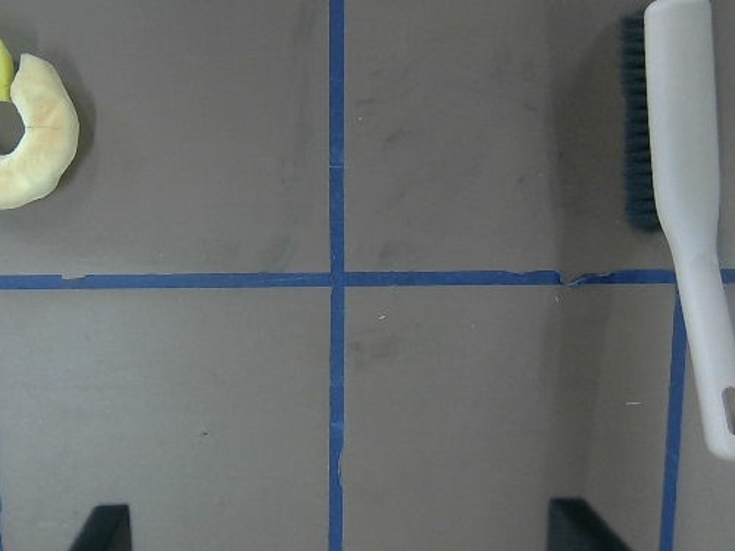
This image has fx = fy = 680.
The axial distance from the jaws to the brush is 253 millimeters.
The gripper, to aim squarely at the brush, must move in the image up.
The side offset from the fingertips to the brush works out to 217 millimeters right.
